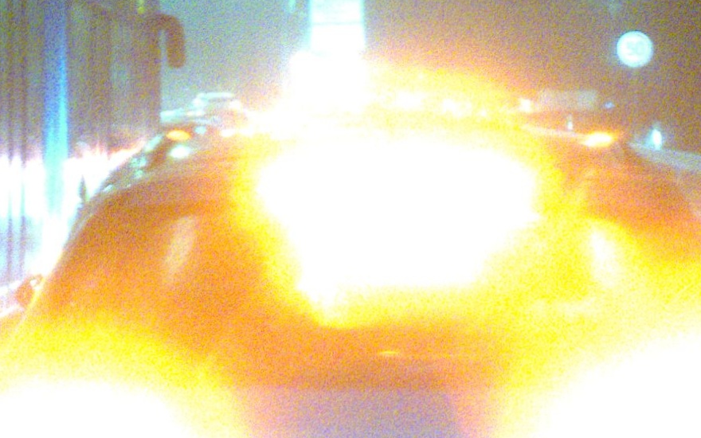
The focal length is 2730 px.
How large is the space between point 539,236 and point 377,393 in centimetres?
54

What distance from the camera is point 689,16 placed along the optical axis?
6049 cm

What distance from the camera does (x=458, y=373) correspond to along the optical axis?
480 centimetres

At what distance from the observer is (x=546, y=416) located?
4.73 m

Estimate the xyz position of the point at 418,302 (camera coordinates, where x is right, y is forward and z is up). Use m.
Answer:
(0.12, 4.79, -0.14)

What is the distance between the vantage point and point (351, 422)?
15.5 feet

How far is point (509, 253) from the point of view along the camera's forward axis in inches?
195

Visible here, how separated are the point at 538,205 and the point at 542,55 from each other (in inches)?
16.4

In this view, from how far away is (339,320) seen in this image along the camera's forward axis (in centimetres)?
480

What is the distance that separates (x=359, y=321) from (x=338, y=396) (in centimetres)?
14

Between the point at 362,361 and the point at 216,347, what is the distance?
261 mm

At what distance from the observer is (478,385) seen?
4.76 metres

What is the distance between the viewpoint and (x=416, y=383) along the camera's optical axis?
188 inches

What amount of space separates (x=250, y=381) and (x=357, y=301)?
24 cm

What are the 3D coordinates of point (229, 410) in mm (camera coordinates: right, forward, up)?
(-210, 4771, -331)

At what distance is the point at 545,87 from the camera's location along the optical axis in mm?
4810

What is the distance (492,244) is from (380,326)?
0.33 metres

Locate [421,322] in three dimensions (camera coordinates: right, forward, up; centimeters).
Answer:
(12, 479, -18)
